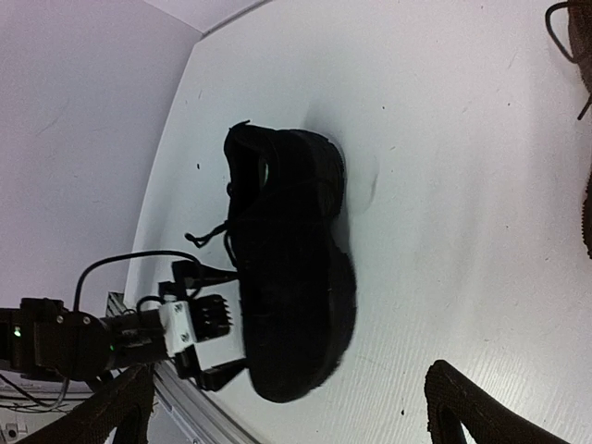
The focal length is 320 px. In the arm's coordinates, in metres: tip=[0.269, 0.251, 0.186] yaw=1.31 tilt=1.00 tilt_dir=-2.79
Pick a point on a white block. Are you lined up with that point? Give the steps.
White block: at (178, 326)
Where the gripper would land if it went straight down: (447, 335)
Offset right in the image ≈ -0.164 m
Offset up in the image ≈ 0.013 m
Image right, in the arm's axes = (cos(yaw), sin(yaw)) = (cos(1.31), sin(1.31)) = (0.258, 0.966)
Image up, in the arm's axes = (-sin(yaw), cos(yaw)) = (-0.966, 0.258)
Move = offset right * image right + offset up * image up = -0.164 * (0.258, 0.966) + 0.013 * (-0.966, 0.258) = (-0.055, -0.155) m
Target = tip + move = (0.269, 0.251) + (-0.055, -0.155) = (0.214, 0.096) m
Distance to move = sqrt((-0.055)^2 + (-0.155)^2) = 0.164 m
Lined up (within 0.02 m)? 0.164 >= 0.02, so no
